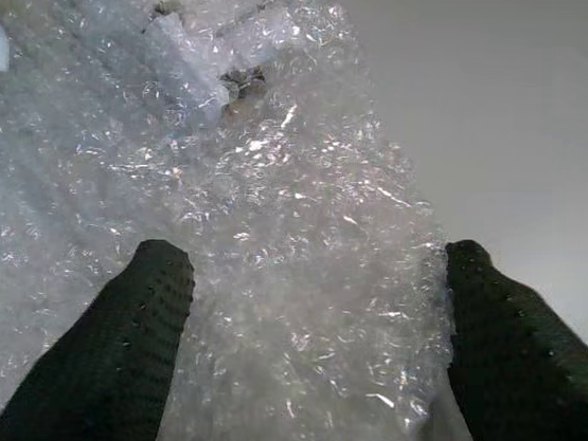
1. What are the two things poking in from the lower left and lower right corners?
They are the gripper's dark, textured fingers.
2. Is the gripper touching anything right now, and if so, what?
Its right finger appears to be touching the edge of the clear, crinkly plastic wrap between the fingers.
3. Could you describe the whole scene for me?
A wrist camera looks down on a heap of shiny, see-through bubble wrap that fills the left and middle of the view. Two dark gripper fingers reach in from the bottom corners, and a plain grey surface shows at the upper right.
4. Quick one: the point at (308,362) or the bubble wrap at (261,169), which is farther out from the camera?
the bubble wrap at (261,169)
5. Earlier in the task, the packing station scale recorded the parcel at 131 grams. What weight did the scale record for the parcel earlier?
The scale recorded 131 grams.
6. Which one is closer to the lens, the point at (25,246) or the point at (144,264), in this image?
the point at (144,264)
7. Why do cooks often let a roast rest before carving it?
Resting helps the meat hold on to more of its juices when it is cut.
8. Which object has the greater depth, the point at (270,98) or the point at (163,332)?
the point at (270,98)
